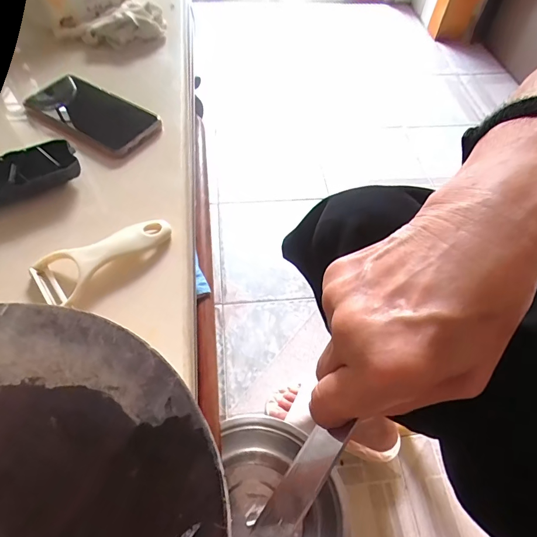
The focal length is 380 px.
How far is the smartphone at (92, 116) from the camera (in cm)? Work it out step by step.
Edges: (41, 89), (145, 140)
Actual size across the view ≈ 13.9 cm
Size in pixels = √((145 - 41)² + (140 - 89)²) = 116 px
Distance = focal length × actual size / size in pixels = 380 × 13.9 / 116 = 45.5 cm
